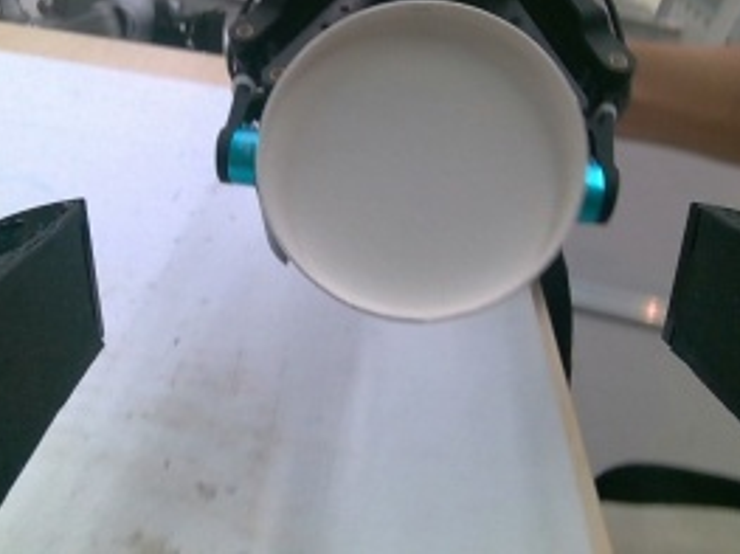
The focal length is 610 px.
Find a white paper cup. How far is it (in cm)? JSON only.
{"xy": [423, 156], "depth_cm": 15.0}
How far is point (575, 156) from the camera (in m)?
0.145
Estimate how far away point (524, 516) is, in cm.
26.2
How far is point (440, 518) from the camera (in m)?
0.256
